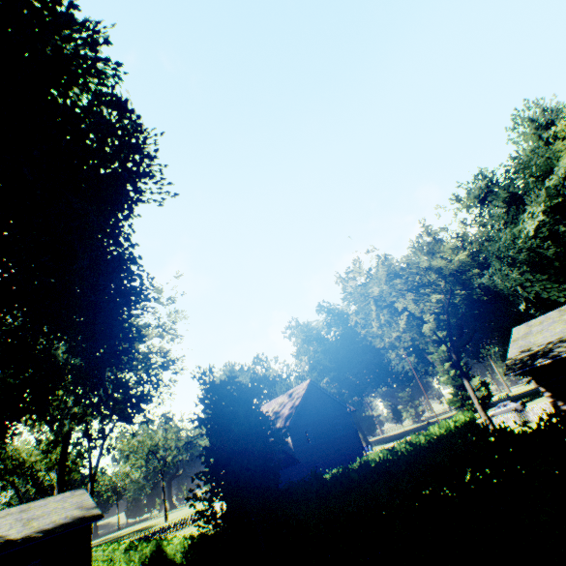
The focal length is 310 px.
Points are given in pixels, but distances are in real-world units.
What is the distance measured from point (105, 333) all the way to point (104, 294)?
1.94 m

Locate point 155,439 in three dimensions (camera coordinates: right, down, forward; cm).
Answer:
(-3201, 3937, 7700)

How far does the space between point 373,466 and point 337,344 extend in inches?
2655

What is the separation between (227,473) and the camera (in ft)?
38.8

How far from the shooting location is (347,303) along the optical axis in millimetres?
77984

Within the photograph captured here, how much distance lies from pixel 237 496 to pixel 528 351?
1446cm

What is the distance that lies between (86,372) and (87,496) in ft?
35.0

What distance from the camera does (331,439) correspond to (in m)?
35.5

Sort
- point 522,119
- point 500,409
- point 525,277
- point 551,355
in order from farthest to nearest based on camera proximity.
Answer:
point 525,277 → point 522,119 → point 500,409 → point 551,355

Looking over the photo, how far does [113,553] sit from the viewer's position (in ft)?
91.8

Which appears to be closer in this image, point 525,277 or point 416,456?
point 416,456

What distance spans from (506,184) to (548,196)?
506 inches

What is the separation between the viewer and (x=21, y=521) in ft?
58.3

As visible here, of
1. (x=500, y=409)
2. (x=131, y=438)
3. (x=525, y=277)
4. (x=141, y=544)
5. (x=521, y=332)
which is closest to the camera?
(x=521, y=332)

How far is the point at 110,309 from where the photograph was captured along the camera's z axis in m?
15.8

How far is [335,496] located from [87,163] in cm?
1341

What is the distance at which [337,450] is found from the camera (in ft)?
115

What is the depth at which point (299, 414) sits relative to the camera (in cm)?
3487

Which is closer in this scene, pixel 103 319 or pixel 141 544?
pixel 103 319

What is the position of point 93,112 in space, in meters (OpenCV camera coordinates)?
(-7.22, -6.45, 11.95)

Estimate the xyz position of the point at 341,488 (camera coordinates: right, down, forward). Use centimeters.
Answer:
(195, 693, 1029)

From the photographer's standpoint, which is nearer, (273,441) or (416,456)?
(416,456)

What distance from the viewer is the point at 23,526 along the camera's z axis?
17132 mm
